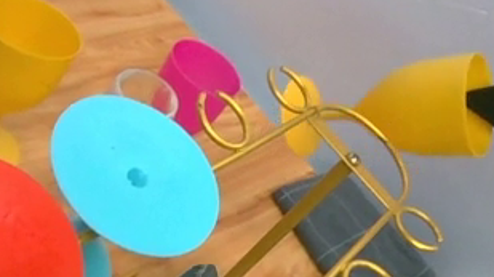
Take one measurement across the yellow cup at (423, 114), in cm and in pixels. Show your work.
Physical size ≈ 7.6 cm
Edge pixels: (423, 61), (423, 154)
Size in pixels = 154 − 61 = 93 px
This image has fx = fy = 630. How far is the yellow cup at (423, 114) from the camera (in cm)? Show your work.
Distance from the camera = focal length × physical size / size in pixels = 630 × 7.6 / 93 = 51.5 cm
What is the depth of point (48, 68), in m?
0.53
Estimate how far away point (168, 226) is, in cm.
24.5
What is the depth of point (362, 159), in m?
0.97
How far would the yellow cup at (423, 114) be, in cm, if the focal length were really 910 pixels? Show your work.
Distance from the camera = focal length × physical size / size in pixels = 910 × 7.6 / 93 = 74.4 cm
